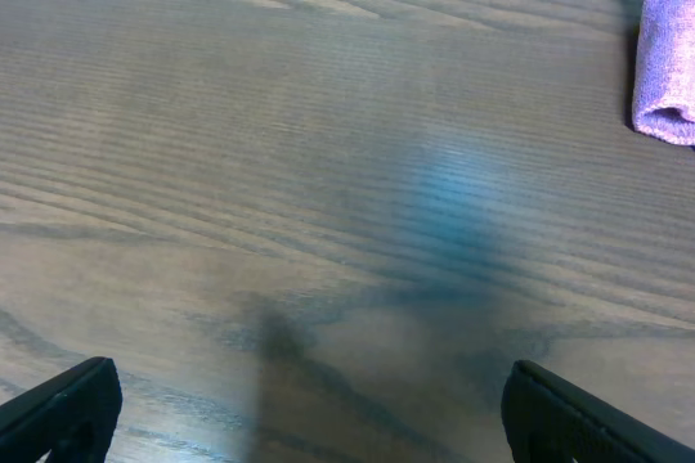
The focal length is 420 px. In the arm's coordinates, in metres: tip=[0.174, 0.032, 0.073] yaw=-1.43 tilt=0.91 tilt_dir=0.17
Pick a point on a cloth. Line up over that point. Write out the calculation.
Cloth: pixel (673, 98)
Spot straight below the gripper: (312, 405)
Offset right in the picture ≈ 0.185 m
Offset up in the picture ≈ 0.143 m
Picture right, in the arm's axes = (cos(yaw), sin(yaw)) = (cos(-1.43), sin(-1.43)) = (0.140, -0.990)
Picture up, in the arm's axes = (-sin(yaw), cos(yaw)) = (0.990, 0.140)
Move = offset right · picture right + offset up · picture up = 0.185 · (0.140, -0.990) + 0.143 · (0.990, 0.140) = (0.167, -0.163) m
New position = tip + move = (0.174, 0.032) + (0.167, -0.163) = (0.341, -0.131) m
Distance to move = √(0.167² + (-0.163)²) = 0.233 m
Already lined up (within 0.02 m)? 0.233 ≥ 0.02, so no
